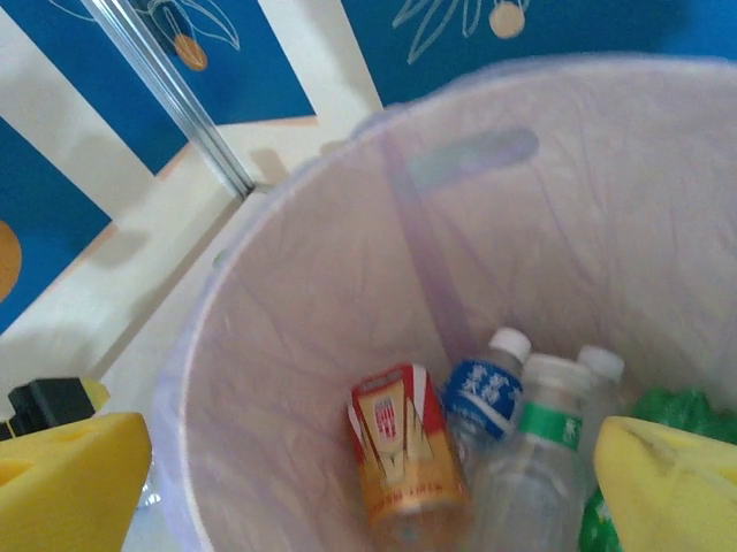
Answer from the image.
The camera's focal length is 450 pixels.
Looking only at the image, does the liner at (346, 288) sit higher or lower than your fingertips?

Higher.

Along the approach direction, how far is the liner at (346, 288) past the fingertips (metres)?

0.186

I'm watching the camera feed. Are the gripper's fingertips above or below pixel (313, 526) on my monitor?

Above.

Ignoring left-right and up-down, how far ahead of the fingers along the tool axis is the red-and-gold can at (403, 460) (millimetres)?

104

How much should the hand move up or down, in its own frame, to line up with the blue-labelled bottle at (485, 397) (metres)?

down by 0.142

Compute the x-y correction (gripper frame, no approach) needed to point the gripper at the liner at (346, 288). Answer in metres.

left by 0.016 and down by 0.065

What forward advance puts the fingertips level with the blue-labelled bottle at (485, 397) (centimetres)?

17.2

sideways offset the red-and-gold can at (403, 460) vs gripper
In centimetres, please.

right by 1.8

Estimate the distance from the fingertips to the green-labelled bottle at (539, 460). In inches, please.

7.9

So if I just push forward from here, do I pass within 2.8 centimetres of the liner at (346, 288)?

Nope.

